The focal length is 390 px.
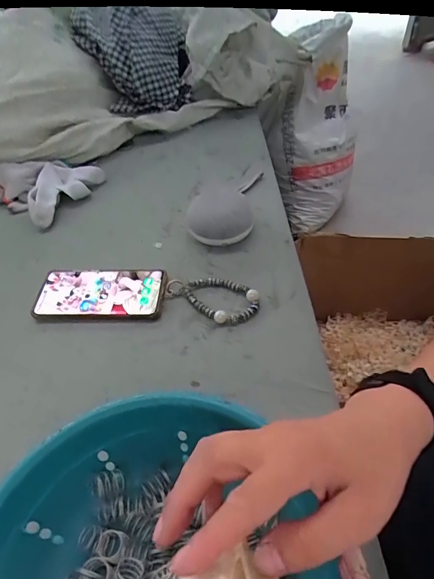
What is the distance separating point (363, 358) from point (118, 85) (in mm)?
864

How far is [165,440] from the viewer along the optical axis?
341mm

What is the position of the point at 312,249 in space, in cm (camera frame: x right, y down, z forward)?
(24.8, -10.3, 100.0)

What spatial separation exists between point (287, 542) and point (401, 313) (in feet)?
3.659

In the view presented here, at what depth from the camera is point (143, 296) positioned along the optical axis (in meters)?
0.500

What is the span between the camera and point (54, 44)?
723mm

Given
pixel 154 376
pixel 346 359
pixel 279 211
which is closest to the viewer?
pixel 154 376

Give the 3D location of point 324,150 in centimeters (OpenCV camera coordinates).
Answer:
(35.4, -45.6, 126.5)

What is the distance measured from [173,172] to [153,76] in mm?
230

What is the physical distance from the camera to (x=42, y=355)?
466 millimetres

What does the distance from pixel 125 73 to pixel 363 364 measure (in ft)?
2.880

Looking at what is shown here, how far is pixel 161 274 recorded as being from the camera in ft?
1.715

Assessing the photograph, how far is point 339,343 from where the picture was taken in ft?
3.589

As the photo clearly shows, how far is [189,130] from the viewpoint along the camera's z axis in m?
0.790

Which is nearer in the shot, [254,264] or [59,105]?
[254,264]

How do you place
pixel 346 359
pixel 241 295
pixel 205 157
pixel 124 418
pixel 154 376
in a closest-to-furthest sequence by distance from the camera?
pixel 124 418
pixel 154 376
pixel 241 295
pixel 205 157
pixel 346 359

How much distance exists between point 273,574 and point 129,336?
1.062ft

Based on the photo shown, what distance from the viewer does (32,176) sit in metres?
0.655

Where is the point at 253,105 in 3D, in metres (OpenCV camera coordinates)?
(0.077, -0.394, 0.825)

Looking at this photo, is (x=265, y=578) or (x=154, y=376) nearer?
(x=265, y=578)

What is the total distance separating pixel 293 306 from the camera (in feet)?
1.582

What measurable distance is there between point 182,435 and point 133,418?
0.046 metres

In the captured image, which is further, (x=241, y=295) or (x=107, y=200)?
(x=107, y=200)
